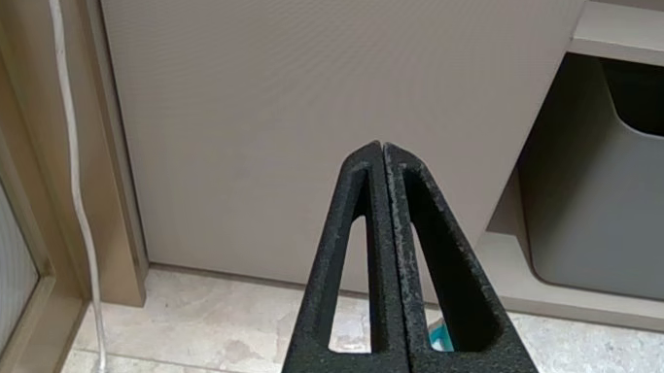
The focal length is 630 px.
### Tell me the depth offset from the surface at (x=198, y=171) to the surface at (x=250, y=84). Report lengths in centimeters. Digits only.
-10.3

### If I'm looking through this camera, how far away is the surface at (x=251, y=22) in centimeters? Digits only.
55.2

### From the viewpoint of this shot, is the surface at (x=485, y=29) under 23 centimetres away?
No

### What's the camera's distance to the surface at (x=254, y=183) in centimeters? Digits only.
71.4

